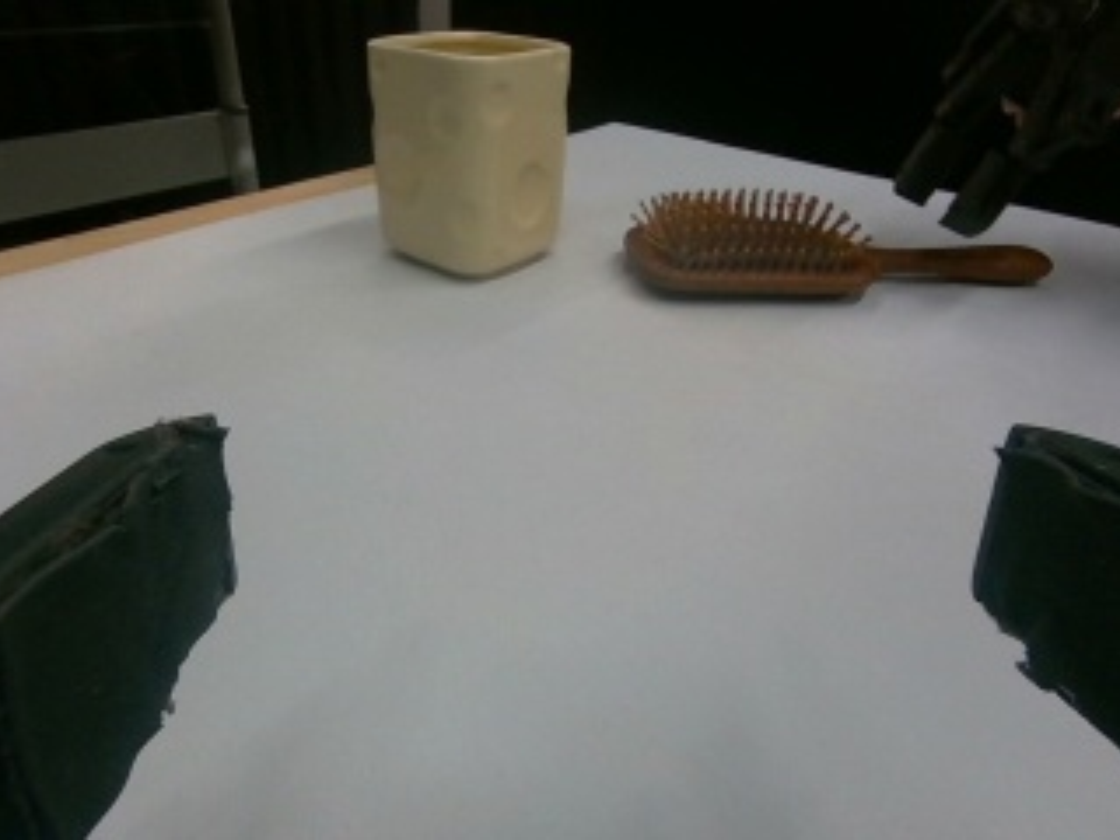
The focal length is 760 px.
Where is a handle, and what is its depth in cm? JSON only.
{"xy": [978, 264], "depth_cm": 42.2}
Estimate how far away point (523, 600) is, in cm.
21.7
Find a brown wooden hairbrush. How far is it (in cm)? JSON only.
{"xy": [736, 239], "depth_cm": 39.9}
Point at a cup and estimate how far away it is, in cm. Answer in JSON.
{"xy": [467, 85], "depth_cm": 34.5}
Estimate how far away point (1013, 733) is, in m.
0.187
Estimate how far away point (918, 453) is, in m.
0.287
